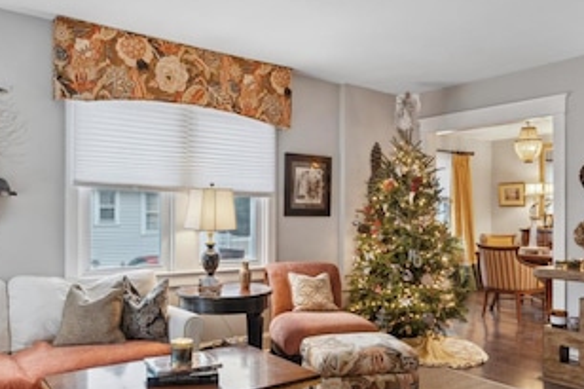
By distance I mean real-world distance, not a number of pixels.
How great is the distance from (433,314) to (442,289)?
0.81ft

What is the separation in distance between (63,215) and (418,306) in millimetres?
3062

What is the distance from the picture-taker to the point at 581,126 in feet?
15.0

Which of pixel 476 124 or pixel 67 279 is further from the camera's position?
pixel 476 124

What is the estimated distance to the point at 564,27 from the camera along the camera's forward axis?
389cm

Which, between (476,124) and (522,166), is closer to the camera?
(476,124)

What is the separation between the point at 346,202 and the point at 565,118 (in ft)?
6.84

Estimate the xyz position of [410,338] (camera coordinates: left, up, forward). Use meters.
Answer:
(-1.05, -1.31, 4.67)

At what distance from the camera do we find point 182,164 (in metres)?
4.21

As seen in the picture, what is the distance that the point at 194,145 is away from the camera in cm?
428

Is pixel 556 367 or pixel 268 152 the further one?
pixel 268 152

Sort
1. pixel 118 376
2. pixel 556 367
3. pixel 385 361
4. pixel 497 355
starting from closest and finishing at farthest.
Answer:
pixel 118 376 → pixel 385 361 → pixel 556 367 → pixel 497 355

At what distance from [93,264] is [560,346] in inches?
140

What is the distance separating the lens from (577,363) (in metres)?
3.89

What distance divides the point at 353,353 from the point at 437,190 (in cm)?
241

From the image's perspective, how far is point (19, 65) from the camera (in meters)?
3.46

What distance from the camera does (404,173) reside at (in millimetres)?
5003

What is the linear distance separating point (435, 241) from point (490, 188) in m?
4.44

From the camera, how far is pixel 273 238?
4.79 meters

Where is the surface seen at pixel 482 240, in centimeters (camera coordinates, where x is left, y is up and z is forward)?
(-255, -63, 712)

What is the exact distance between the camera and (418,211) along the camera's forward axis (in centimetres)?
487

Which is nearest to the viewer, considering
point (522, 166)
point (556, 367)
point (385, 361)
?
point (385, 361)

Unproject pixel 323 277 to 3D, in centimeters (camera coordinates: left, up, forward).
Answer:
(-25, -70, 429)
